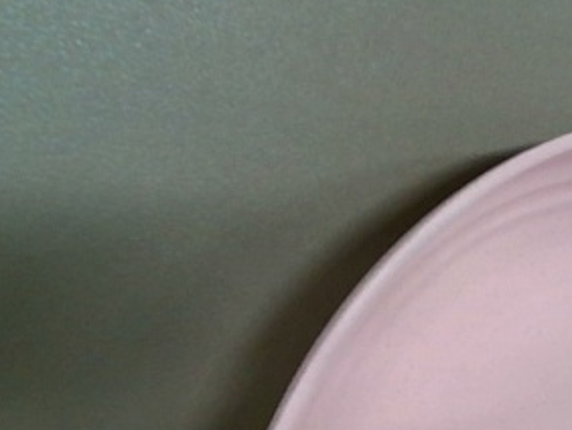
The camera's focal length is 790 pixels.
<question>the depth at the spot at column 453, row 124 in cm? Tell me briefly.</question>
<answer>16.9 centimeters or so.</answer>
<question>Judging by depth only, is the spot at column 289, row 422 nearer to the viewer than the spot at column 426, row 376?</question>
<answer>Yes</answer>
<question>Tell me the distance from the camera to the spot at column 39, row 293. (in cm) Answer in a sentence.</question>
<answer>It's roughly 14.4 centimeters from the lens.</answer>
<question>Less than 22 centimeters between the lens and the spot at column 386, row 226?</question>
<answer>Yes</answer>
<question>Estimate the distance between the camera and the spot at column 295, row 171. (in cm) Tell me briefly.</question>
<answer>Around 15.8 centimeters.</answer>
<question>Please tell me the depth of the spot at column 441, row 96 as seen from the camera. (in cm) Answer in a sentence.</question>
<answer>The spot at column 441, row 96 sits about 16.7 centimeters away.</answer>
